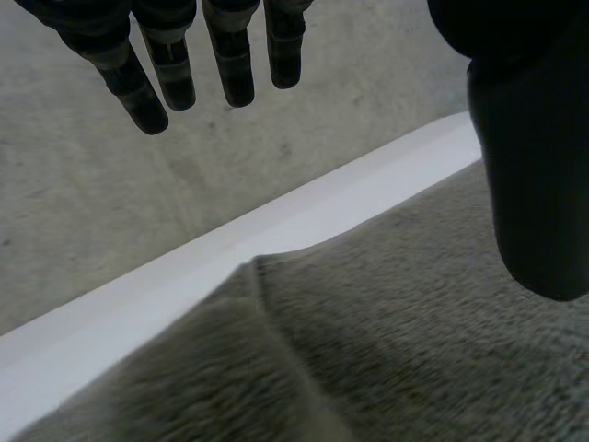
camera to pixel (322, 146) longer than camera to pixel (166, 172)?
yes
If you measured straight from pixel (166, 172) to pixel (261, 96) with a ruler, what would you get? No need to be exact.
~211 millimeters
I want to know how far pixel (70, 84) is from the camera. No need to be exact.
~465 millimeters
